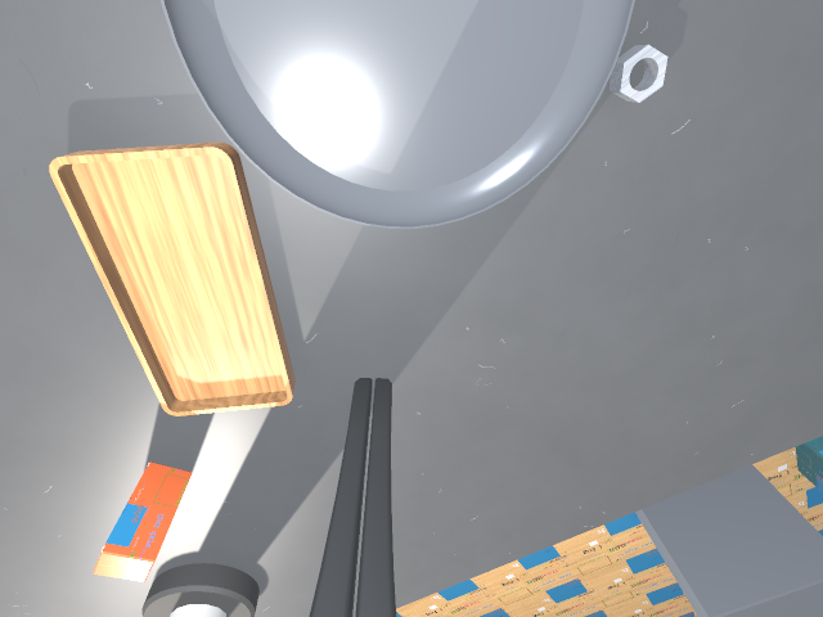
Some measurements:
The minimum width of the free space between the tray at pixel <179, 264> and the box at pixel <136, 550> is 6 cm.
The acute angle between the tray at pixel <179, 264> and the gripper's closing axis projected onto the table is 86°.
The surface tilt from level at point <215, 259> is 0°.
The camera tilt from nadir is 31°.
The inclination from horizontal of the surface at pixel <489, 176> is 32°.
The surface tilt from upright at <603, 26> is 51°.
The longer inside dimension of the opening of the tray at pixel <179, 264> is 14 cm.
